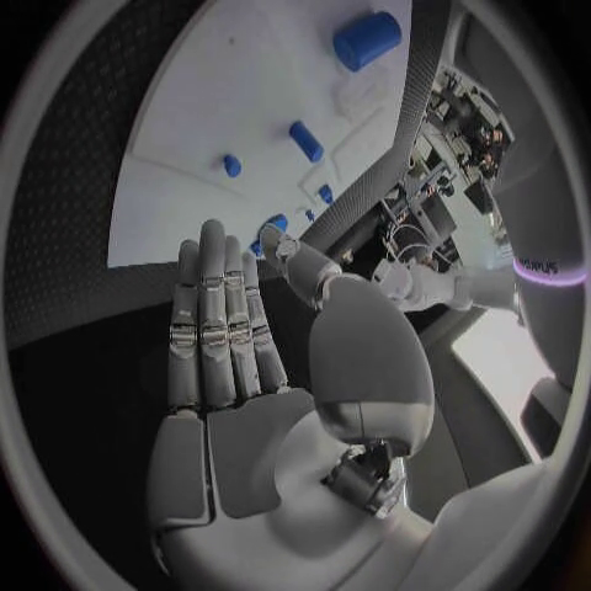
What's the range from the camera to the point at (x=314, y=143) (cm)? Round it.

12

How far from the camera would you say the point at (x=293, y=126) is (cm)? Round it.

13

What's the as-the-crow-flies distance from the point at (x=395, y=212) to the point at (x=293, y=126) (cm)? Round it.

137

